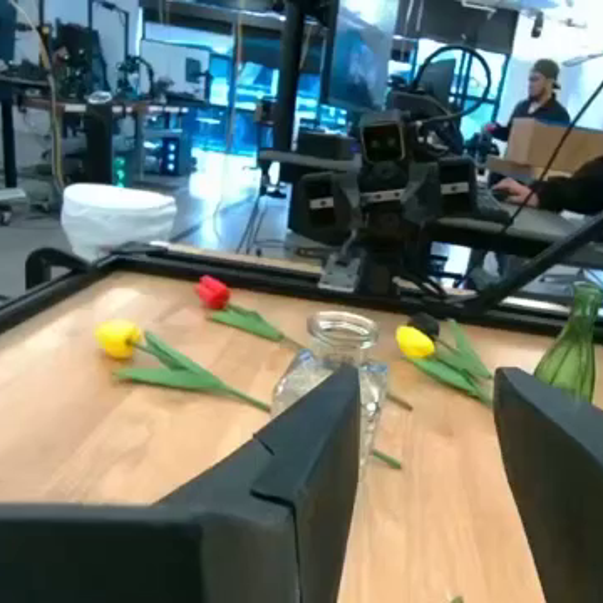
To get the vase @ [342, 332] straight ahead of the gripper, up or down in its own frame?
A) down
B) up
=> A
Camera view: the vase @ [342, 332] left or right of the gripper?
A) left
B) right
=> A
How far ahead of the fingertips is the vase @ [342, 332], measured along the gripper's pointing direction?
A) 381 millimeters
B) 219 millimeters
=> B
